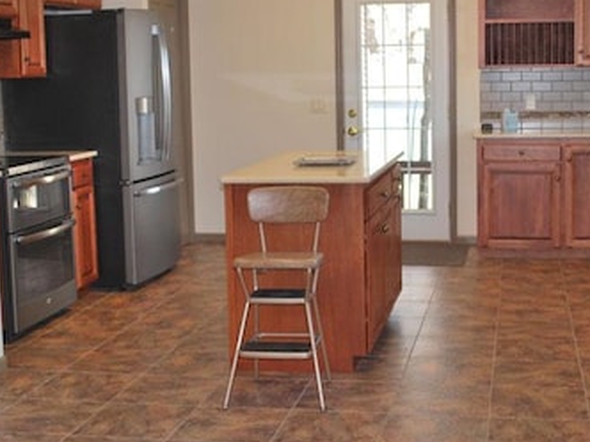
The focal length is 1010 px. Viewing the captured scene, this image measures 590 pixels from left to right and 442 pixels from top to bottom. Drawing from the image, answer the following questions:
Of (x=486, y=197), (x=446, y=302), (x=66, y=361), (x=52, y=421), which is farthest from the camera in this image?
(x=486, y=197)

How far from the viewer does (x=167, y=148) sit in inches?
273

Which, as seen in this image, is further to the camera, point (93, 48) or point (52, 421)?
point (93, 48)

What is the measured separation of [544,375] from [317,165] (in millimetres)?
1493

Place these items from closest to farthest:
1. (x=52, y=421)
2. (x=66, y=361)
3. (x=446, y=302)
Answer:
(x=52, y=421)
(x=66, y=361)
(x=446, y=302)

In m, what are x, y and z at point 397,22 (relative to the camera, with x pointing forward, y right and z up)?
(7.88, 0.81, 1.57)

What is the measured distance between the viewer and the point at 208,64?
26.9 ft

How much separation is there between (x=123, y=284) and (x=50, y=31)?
5.58 feet

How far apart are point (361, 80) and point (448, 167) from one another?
979mm

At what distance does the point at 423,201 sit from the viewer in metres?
8.02

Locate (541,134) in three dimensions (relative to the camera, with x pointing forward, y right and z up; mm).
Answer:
(7351, 1813, 640)

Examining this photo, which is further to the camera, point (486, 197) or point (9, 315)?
point (486, 197)

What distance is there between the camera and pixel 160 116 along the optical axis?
6801mm

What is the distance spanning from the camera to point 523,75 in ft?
25.4

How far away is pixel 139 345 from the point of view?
5.39 meters

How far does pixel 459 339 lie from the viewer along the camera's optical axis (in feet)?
17.3

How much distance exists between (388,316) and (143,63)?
238 centimetres

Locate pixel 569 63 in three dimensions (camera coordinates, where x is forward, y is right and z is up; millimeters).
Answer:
(7513, 2075, 1194)

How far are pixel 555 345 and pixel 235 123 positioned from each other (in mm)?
3865

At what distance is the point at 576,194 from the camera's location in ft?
23.6

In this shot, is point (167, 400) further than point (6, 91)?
No

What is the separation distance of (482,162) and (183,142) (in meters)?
2.44

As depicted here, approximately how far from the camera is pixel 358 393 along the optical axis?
176 inches
